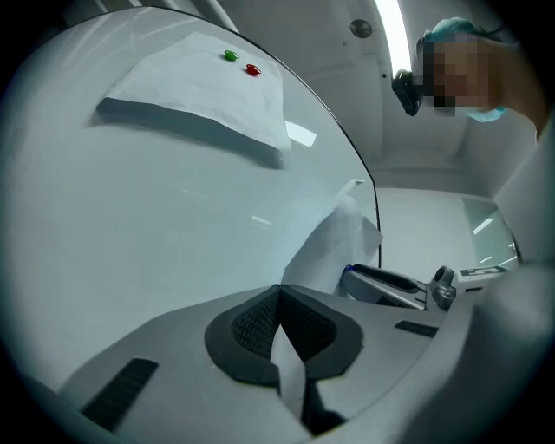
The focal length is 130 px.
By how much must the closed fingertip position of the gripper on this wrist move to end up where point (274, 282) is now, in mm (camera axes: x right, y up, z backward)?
(-12, -1, -1)

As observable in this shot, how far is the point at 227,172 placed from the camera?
102mm

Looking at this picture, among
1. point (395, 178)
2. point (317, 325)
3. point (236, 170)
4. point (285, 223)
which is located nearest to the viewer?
point (317, 325)

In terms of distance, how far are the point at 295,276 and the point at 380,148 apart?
2504 mm

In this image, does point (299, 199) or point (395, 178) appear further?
point (395, 178)

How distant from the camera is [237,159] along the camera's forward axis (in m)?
0.109

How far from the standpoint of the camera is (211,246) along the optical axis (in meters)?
0.084

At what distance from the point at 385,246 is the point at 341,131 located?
1236mm

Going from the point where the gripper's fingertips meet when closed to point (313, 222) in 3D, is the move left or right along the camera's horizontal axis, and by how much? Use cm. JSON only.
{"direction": "right", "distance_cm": 3.6}

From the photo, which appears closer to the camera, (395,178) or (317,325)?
(317,325)

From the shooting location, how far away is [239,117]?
10.9 cm

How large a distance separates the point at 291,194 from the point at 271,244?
0.062 meters

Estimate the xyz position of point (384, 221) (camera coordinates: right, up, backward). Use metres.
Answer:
(1.172, -0.003, -1.220)

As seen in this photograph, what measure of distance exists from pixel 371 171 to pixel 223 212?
2416 millimetres

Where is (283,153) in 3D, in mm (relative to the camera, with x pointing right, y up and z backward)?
(5, 84, -150)

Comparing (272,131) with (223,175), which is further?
(272,131)

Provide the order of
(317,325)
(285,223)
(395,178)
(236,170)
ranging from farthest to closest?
1. (395,178)
2. (285,223)
3. (236,170)
4. (317,325)

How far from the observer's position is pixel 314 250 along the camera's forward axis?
148 mm

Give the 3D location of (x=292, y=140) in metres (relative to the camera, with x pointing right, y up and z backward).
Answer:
(0.020, 0.115, -0.169)

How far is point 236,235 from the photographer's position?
0.098 metres

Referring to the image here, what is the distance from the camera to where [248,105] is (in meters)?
0.123

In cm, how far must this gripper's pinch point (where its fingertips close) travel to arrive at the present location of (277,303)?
2.1

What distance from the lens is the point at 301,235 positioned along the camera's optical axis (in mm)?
143

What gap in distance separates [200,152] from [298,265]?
0.470 ft

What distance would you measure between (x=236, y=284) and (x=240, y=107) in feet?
0.576

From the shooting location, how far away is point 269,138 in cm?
12.7

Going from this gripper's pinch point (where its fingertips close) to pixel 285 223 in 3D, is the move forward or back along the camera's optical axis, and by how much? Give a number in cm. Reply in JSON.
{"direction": "forward", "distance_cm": 2.2}
